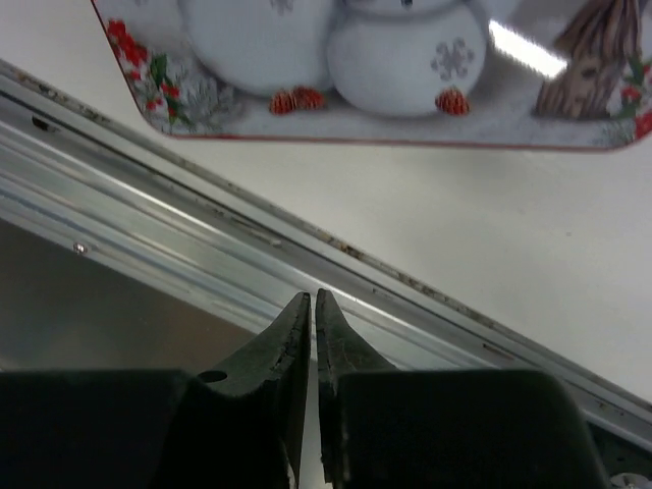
**What's the range from the camera to the lid seen at 387,62 in centimetres? Tell me briefly.**
The depth at the lid seen at 387,62 is 11.3 cm.

**What's the range from the camera to the spot at 206,338 in centimetres? Tell me briefly.**
The depth at the spot at 206,338 is 35.0 cm.

**What's the range from the camera to the spot at 478,338 in centimetres? Tell me briefly.**
The depth at the spot at 478,338 is 28.9 cm.

**What's the range from the camera to the spot at 15,153 in centimetres? Tell me briefly.**
The depth at the spot at 15,153 is 24.8 cm.

**What's the range from the camera to the spot at 214,145 in centimetres? Tell me briefly.**
The depth at the spot at 214,145 is 21.8 cm.

**What's the range from the camera to the spot at 629,304 in centimetres? Tell me briefly.**
The depth at the spot at 629,304 is 23.9 cm.

